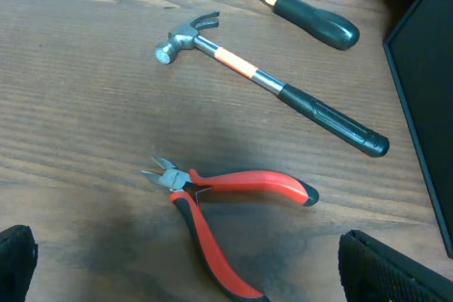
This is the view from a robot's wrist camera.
* **fingertip-to-red pliers @ (264, 181) distance:** 11 centimetres
* **forward gap from the gripper tips along the approach axis to the screwdriver @ (322, 23):** 20 centimetres
* **end effector centering move for the screwdriver @ (322, 23):** right: 11 centimetres, then up: 4 centimetres
